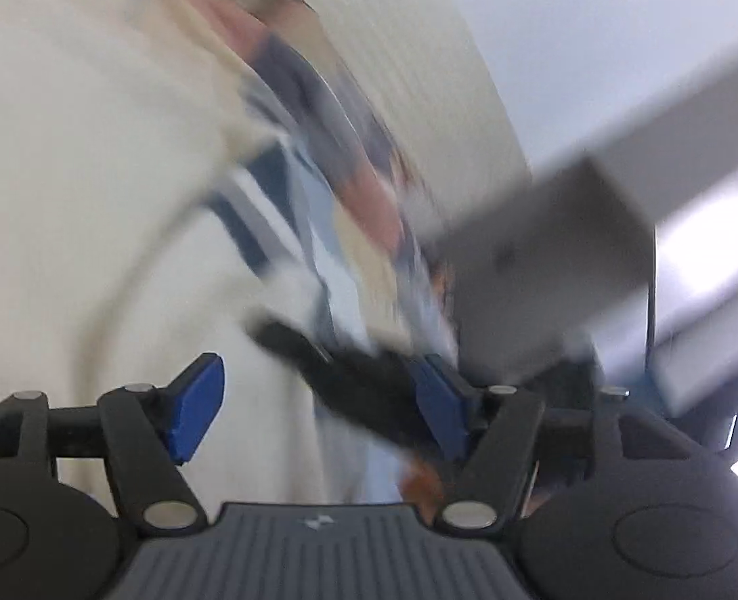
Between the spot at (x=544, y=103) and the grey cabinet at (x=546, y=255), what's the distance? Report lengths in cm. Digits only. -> 66.4
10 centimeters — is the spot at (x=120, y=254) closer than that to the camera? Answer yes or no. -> No.
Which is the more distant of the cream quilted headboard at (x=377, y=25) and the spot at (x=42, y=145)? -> cream quilted headboard at (x=377, y=25)
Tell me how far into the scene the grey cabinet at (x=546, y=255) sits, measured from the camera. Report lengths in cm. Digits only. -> 202.8
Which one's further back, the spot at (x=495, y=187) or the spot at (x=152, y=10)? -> spot at (x=495, y=187)
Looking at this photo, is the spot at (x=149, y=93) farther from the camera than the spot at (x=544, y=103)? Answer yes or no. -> No.
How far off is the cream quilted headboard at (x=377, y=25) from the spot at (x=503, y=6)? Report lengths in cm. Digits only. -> 44.1
